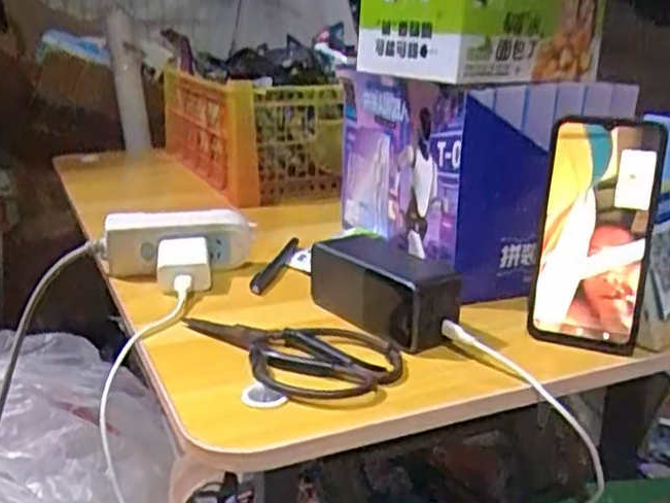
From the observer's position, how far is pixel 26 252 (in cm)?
134.2

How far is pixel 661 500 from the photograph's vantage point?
595 millimetres

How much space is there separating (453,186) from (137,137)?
2.747 ft

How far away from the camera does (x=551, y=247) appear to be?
529 millimetres

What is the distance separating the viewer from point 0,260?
1.362m

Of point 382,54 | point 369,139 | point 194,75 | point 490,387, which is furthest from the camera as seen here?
point 194,75

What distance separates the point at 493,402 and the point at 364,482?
0.456 meters

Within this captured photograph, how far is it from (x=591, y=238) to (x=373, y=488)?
49.2 centimetres

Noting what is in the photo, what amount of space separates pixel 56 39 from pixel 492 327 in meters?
0.953

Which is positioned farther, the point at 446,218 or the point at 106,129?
the point at 106,129

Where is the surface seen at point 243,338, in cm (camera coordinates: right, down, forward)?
(-6.5, 6.2, 52.7)

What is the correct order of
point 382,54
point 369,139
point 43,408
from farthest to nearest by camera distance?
1. point 43,408
2. point 369,139
3. point 382,54

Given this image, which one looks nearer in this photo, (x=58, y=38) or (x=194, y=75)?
(x=194, y=75)

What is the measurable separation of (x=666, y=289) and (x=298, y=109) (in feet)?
1.541

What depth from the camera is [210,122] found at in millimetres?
952

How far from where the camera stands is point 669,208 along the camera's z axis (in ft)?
1.787

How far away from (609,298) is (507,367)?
0.106 metres

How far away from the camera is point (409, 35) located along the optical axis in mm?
496

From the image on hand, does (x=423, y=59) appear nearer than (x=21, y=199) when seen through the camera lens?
Yes

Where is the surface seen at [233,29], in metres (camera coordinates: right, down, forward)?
(-0.195, -0.424, 1.412)

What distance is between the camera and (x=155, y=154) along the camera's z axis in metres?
1.183

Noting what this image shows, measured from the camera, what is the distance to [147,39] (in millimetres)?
1321

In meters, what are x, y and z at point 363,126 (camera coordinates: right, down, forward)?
(0.026, -0.114, 0.671)
